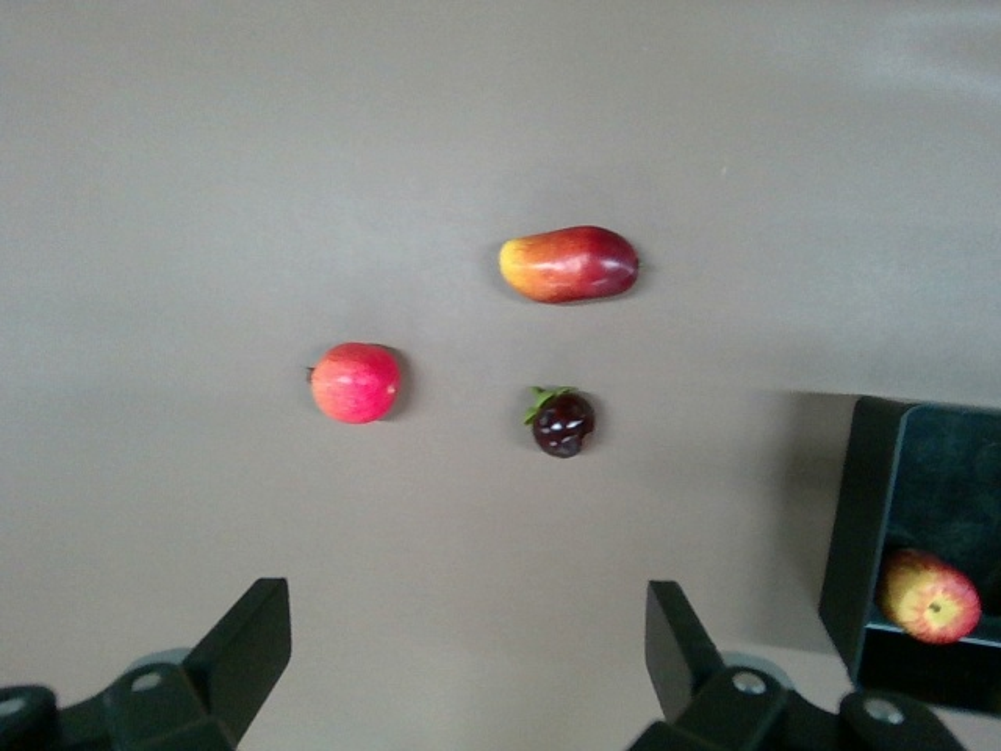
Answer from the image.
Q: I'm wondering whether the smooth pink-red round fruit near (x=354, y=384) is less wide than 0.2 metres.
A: Yes
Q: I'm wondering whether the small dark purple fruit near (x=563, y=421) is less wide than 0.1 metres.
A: Yes
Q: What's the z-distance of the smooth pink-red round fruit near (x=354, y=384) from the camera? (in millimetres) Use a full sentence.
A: The range from the camera to the smooth pink-red round fruit near (x=354, y=384) is 544 millimetres.
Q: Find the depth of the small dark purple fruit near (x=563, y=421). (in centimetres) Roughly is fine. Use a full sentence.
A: Relative to the camera, the small dark purple fruit near (x=563, y=421) sits at a depth of 54 centimetres.
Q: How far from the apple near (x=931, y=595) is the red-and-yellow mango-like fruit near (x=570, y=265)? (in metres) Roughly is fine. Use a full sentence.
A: Measured in 3D, the distance from the red-and-yellow mango-like fruit near (x=570, y=265) to the apple near (x=931, y=595) is 0.41 metres.
